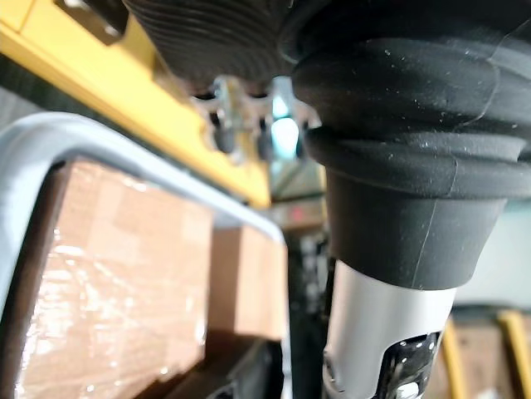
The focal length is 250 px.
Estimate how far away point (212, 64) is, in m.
0.08
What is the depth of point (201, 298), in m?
0.22
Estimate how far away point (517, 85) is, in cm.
5.2
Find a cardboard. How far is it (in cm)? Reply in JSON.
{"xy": [119, 257], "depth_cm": 14.9}
